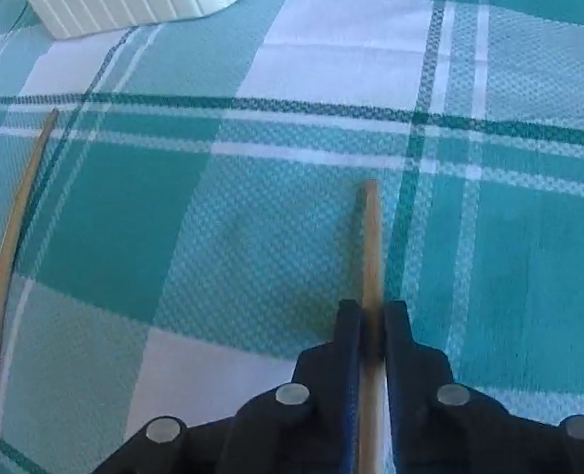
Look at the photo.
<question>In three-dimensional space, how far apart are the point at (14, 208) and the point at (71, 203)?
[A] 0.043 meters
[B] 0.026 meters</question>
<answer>[A] 0.043 meters</answer>
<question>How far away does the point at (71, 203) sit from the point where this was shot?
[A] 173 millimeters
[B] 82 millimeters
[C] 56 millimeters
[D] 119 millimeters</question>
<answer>[A] 173 millimeters</answer>
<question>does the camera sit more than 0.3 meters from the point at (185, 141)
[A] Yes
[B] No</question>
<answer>[B] No</answer>
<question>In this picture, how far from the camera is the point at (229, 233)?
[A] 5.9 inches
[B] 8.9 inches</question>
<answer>[A] 5.9 inches</answer>
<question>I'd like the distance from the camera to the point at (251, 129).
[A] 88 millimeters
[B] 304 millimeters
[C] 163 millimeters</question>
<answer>[C] 163 millimeters</answer>
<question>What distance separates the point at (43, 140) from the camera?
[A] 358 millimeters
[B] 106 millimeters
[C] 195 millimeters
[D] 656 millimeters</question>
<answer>[C] 195 millimeters</answer>
